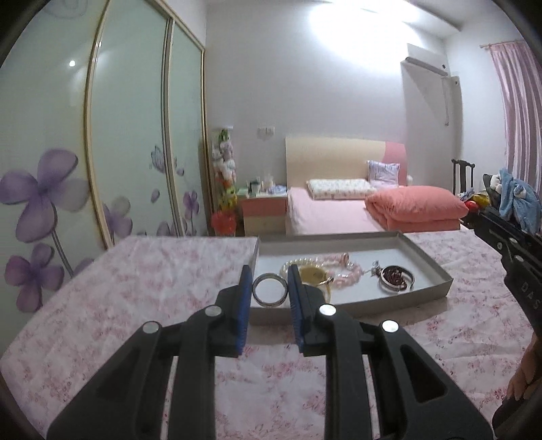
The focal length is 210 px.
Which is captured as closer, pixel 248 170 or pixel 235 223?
pixel 235 223

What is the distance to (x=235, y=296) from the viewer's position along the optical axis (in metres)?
0.086

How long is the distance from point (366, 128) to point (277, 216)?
1.441 meters

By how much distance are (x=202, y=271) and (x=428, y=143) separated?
296.3 cm

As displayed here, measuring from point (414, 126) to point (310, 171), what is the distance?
5.076 ft

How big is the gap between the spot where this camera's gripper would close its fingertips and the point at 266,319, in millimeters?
142

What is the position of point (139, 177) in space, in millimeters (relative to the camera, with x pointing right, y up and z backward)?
(-800, 266, -1068)

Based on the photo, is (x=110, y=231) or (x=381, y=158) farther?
(x=381, y=158)

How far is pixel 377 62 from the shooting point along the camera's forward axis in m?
1.730

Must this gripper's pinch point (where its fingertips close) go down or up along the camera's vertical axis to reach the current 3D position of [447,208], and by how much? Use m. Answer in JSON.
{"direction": "up", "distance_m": 0.117}

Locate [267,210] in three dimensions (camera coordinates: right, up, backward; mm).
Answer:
(-29, 99, -2037)

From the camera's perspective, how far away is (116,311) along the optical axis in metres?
0.242

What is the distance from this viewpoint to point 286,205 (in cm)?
200.2

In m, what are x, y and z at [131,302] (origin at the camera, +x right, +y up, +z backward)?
(-0.230, -0.135, -0.269)

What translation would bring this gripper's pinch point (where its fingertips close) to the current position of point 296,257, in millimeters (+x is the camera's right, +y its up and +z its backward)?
(52, -38, -275)

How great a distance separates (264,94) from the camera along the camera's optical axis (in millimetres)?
1976

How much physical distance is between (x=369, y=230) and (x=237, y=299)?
1.308m

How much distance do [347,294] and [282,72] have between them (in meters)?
2.364

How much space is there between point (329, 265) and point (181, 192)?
1.552 metres

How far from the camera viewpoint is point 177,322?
24.5 centimetres

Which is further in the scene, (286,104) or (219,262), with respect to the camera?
(286,104)

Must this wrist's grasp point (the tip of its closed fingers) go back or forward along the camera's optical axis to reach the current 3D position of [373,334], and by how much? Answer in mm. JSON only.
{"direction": "back", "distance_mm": 68}

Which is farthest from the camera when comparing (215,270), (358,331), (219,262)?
(219,262)

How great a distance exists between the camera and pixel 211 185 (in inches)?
91.37

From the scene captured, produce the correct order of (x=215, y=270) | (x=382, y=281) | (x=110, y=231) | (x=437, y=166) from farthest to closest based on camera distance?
(x=437, y=166) → (x=110, y=231) → (x=215, y=270) → (x=382, y=281)

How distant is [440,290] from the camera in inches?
9.01

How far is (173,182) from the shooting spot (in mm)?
1461
